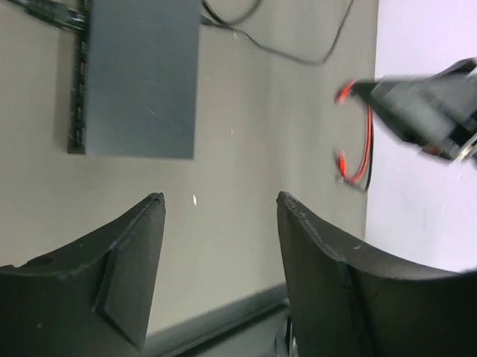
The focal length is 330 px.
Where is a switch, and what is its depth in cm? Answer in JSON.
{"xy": [140, 53], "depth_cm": 23.8}
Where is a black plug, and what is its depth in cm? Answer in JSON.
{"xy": [48, 9], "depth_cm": 20.1}
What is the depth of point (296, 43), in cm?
46.4
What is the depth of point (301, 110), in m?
0.483
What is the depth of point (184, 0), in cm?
26.9
